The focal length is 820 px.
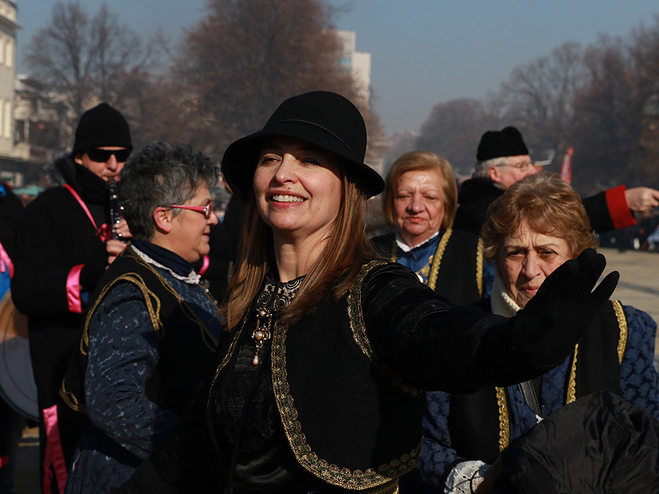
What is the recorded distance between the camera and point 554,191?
2687mm

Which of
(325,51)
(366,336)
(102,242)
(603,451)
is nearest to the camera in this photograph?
(366,336)

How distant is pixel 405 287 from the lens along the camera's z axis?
166cm

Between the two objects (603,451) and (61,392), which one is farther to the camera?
(61,392)

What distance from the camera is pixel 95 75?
4875 cm

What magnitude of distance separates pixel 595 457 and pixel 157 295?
1.51 m

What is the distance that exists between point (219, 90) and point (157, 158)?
39721 mm

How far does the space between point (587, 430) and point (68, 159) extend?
3.08 meters

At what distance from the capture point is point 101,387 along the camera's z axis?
8.53 feet

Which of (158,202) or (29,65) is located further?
(29,65)

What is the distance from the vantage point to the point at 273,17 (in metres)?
41.7

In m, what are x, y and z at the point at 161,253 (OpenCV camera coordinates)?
(-0.60, 0.02, 2.93)

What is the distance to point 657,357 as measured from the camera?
9.43 m

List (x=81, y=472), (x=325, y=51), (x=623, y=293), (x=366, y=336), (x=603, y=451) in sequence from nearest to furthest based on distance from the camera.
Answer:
(x=366, y=336) < (x=603, y=451) < (x=81, y=472) < (x=623, y=293) < (x=325, y=51)

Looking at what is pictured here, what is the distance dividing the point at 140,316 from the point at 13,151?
2539 inches

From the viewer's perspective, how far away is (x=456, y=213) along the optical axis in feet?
16.5

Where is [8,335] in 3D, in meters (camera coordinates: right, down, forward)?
(-1.63, 0.45, 4.14)

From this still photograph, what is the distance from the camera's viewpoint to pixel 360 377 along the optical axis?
1.69 metres

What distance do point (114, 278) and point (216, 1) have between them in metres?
42.3

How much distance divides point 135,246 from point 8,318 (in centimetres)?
154

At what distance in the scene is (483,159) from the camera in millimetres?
5273

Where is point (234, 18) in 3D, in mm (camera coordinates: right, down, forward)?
(-4898, -11784, 42312)

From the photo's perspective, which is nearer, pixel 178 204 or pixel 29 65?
pixel 178 204
